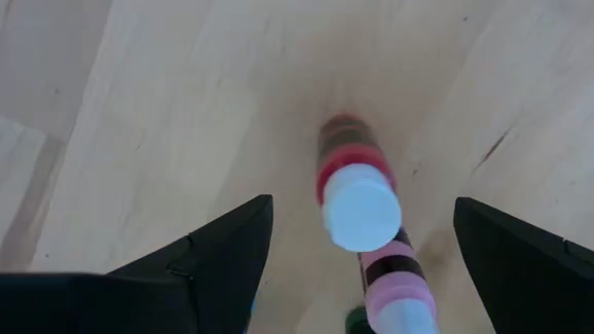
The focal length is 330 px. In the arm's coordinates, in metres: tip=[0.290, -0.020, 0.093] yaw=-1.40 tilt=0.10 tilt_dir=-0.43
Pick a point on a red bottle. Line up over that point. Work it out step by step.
Red bottle: pixel (357, 199)
Where the gripper would land: (360, 204)
Error right in the image ≈ -0.002 m
Error up in the image ≈ 0.002 m
Image right, in the arm's axes = (cos(yaw), sin(yaw)) = (cos(-1.40), sin(-1.40)) = (0.170, -0.985)
Image up, in the arm's axes = (-sin(yaw), cos(yaw)) = (0.985, 0.170)
Move = error right * image right + error up * image up = -0.002 * (0.170, -0.985) + 0.002 * (0.985, 0.170) = (0.002, 0.002) m
Target = tip + move = (0.290, -0.020) + (0.002, 0.002) = (0.292, -0.018) m
Distance to move = sqrt(0.002^2 + 0.002^2) = 0.003 m
Already lined up (within 0.02 m)? 0.003 < 0.02, so yes
